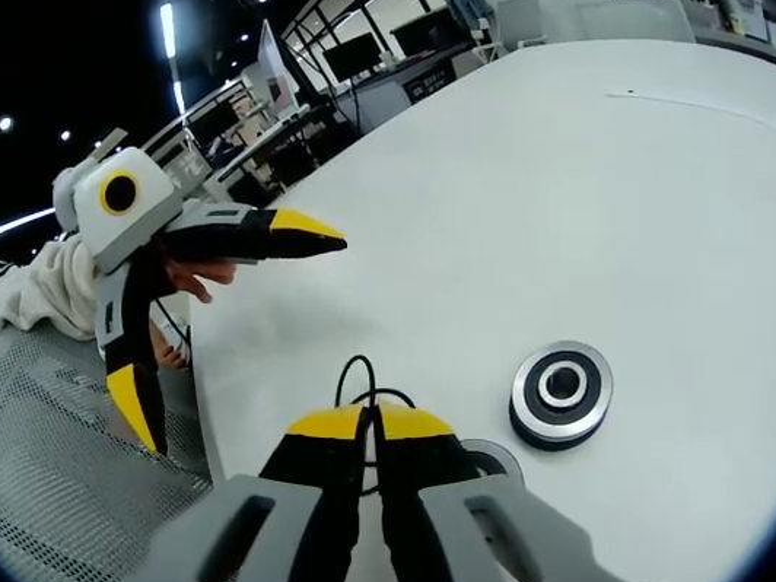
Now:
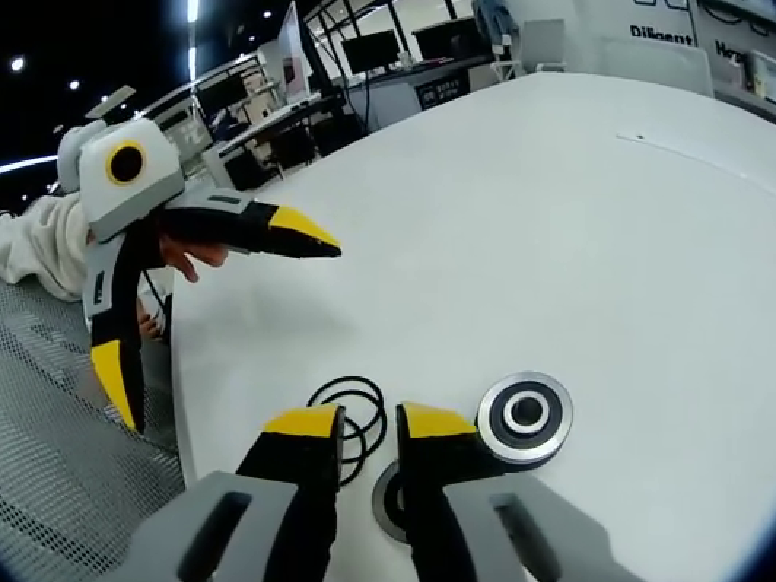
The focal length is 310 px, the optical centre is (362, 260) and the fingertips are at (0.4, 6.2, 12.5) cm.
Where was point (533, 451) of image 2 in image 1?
[574, 426]
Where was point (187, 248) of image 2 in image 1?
[195, 269]
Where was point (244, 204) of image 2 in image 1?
[243, 214]
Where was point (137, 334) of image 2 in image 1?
[152, 358]
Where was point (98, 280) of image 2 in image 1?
[108, 311]
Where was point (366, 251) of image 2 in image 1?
[375, 249]
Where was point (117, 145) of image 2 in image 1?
[108, 176]
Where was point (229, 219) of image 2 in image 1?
[230, 231]
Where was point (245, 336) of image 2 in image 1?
[267, 350]
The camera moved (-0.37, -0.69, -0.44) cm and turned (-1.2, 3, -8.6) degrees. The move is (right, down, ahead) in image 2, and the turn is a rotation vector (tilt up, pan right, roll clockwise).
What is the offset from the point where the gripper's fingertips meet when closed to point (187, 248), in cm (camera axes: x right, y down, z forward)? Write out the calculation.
In image 1: (195, 269)
Lens distortion: too large to triangulate
Depth ≈ 22.0 cm
Right of the camera ≈ -14.0 cm
Down from the camera ≈ -0.9 cm
Offset = (right, down, depth) - fingertips = (-14.0, -0.9, 22.0) - (0.4, 6.2, 12.5) = (-14.4, -7.1, 9.5) cm
Would the fingertips close on that exact spot? no
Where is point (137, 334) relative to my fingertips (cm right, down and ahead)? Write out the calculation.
In image 1: (152, 358)
Lens distortion: too large to triangulate
Depth ≈ 14.1 cm
Right of the camera ≈ -13.0 cm
Down from the camera ≈ 4.3 cm
Offset = (right, down, depth) - fingertips = (-13.0, 4.3, 14.1) - (0.4, 6.2, 12.5) = (-13.4, -1.9, 1.6) cm
Would the fingertips close on that exact spot? no
